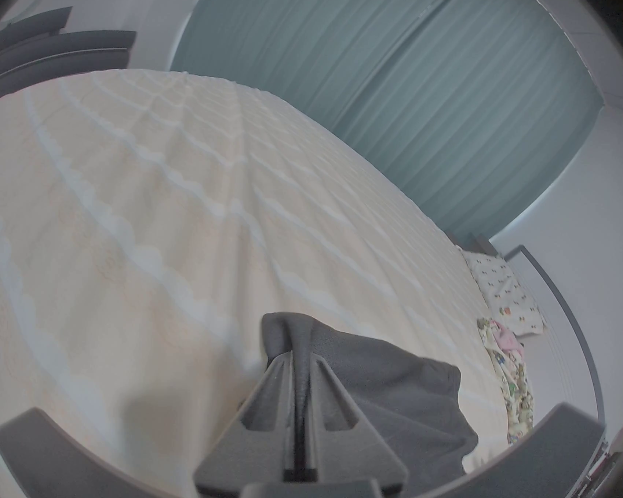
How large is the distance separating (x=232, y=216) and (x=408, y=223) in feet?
1.94

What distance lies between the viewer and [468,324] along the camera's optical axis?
38.9 centimetres

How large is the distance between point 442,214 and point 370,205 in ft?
4.63

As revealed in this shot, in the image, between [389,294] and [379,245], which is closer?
[389,294]

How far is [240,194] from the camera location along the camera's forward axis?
17.4 cm

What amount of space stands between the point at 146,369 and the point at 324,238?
196mm

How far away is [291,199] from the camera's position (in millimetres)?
231

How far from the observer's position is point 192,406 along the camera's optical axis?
0.06 metres

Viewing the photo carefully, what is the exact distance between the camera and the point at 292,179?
27.1 centimetres

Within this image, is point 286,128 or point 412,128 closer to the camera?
point 286,128

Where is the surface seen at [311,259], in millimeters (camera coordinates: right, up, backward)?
(0, -10, -181)

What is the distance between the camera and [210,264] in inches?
4.41

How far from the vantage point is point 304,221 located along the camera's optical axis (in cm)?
21.7

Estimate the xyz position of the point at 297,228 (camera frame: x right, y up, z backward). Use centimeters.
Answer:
(-1.4, 2.1, -20.1)

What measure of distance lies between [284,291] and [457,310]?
467mm

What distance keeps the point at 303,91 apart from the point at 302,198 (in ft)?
4.57

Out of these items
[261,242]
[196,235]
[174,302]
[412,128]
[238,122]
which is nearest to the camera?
[174,302]

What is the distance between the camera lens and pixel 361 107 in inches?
44.78

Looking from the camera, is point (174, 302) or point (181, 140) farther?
point (181, 140)

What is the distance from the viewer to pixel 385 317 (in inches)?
7.66

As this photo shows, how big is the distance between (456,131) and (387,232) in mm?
1373

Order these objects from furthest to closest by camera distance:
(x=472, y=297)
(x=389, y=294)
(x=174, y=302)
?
(x=472, y=297) > (x=389, y=294) > (x=174, y=302)

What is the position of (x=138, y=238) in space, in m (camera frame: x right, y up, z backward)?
(-0.108, 0.008, -0.092)
